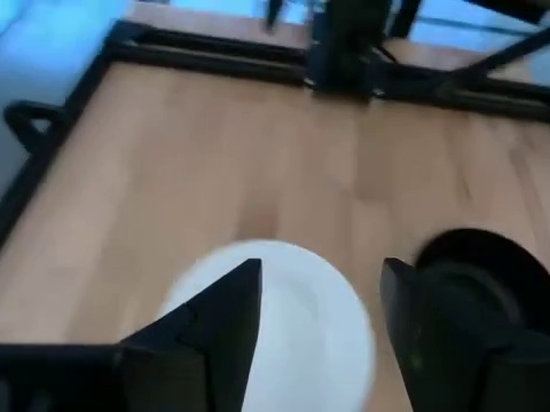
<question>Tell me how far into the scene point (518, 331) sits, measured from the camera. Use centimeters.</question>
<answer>6.1</answer>
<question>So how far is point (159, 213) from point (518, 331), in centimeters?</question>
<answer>41.4</answer>
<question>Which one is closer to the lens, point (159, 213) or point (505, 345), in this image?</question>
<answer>point (505, 345)</answer>
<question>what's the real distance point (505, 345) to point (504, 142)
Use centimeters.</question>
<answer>59.1</answer>
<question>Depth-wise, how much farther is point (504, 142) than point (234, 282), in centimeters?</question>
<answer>45.9</answer>
